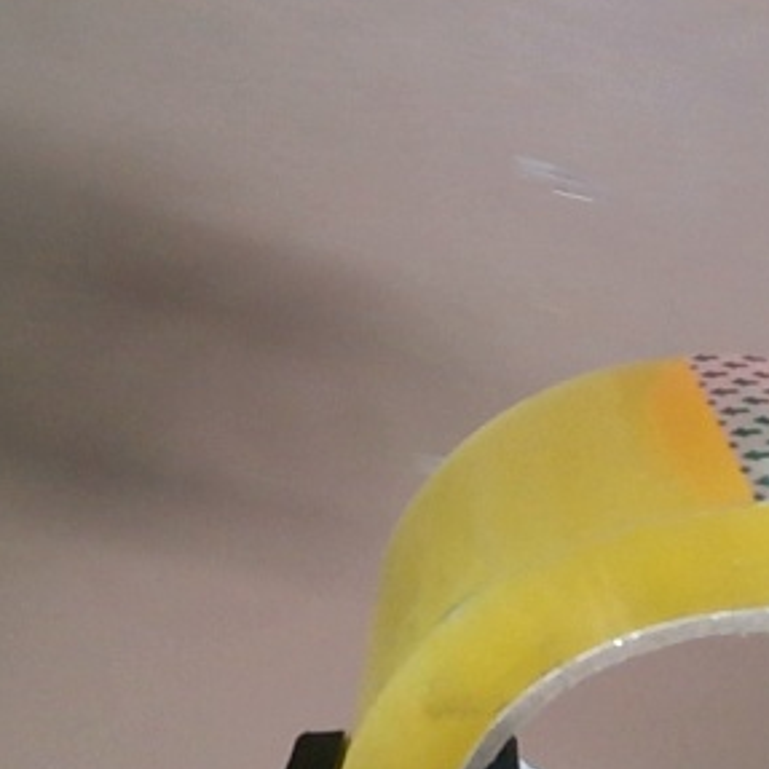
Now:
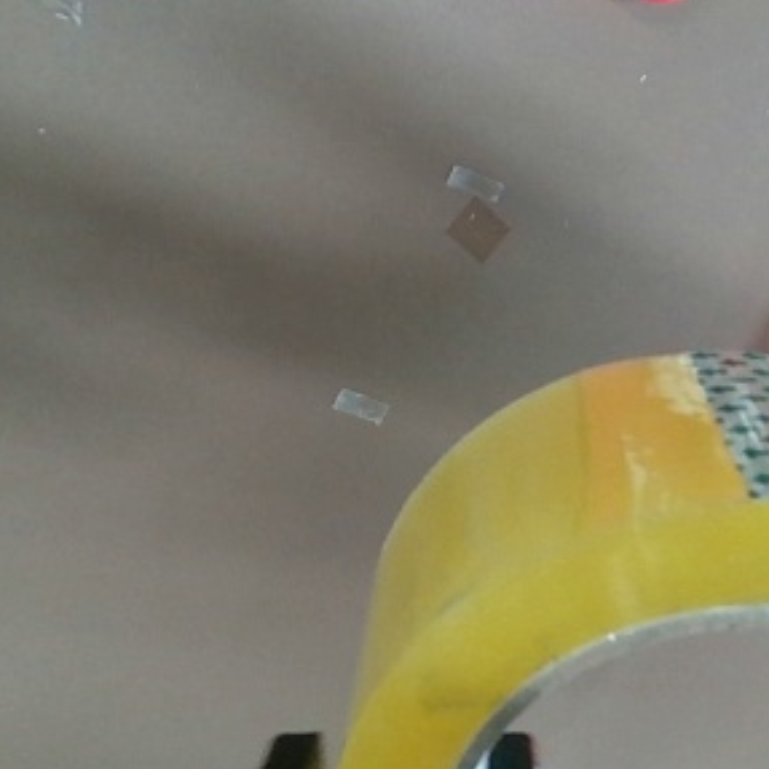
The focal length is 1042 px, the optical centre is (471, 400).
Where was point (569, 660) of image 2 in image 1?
moved
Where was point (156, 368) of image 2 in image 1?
hidden
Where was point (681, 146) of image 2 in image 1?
out of view
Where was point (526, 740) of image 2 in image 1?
on the gripper
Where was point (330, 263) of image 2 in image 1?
out of view
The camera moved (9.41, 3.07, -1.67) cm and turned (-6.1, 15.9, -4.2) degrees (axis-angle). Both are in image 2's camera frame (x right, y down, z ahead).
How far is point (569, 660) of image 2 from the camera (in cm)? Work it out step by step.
In image 1: it moved, so can't triangulate
Depth by eye: about 12.4 cm
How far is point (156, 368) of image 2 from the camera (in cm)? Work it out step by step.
In image 1: hidden, so can't triangulate
Depth by eye: about 49.9 cm
